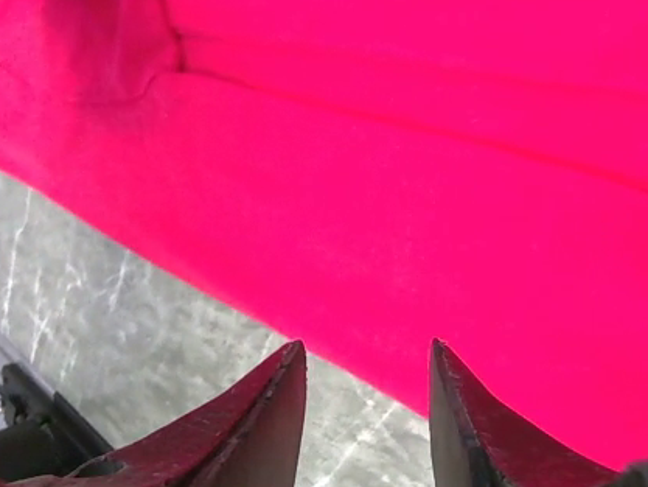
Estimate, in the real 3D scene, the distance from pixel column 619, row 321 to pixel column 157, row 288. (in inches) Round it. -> about 11 inches
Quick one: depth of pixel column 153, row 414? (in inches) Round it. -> about 17 inches
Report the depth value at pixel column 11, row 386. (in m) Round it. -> about 0.58 meters
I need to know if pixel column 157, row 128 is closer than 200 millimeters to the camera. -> no
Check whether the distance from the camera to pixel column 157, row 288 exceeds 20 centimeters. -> yes
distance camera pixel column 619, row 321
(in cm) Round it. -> about 19 centimeters
